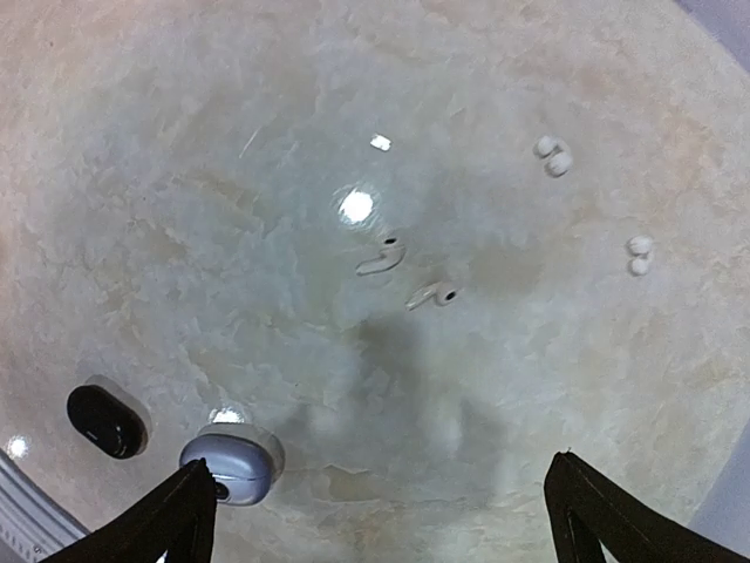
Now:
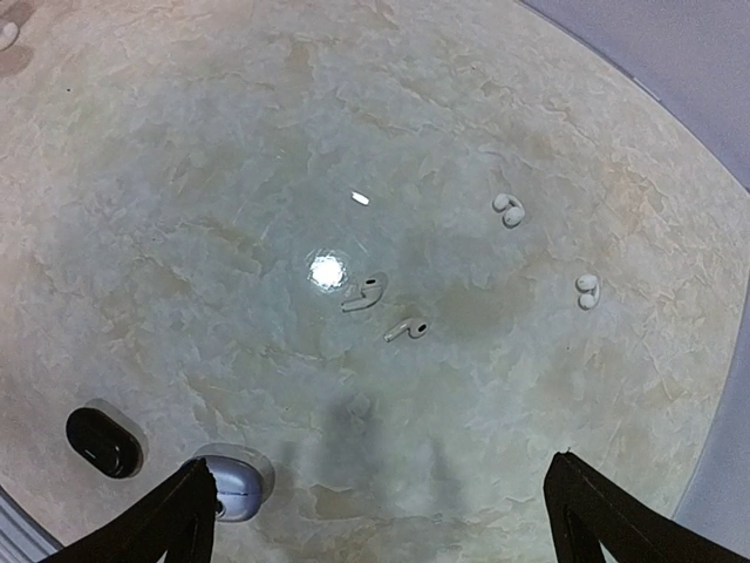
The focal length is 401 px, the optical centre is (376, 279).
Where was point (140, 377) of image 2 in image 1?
[138, 351]
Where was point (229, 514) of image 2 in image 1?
[235, 499]
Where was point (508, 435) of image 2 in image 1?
[542, 416]
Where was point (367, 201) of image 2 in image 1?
[387, 144]
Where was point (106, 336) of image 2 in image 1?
[101, 308]
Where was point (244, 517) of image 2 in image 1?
[251, 501]
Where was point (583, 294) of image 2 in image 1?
[634, 259]
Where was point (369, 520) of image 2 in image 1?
[386, 502]
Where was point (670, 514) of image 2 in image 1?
[700, 502]
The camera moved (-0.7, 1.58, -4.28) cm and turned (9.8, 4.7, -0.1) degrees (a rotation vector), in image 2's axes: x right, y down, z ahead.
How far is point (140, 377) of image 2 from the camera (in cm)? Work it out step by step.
Match in image 1: (138, 351)
Lens distortion: too large to triangulate
Depth ≈ 26.0 cm
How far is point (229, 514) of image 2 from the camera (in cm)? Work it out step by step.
Match in image 1: (235, 499)
Lens distortion: too large to triangulate
Depth ≈ 22.8 cm
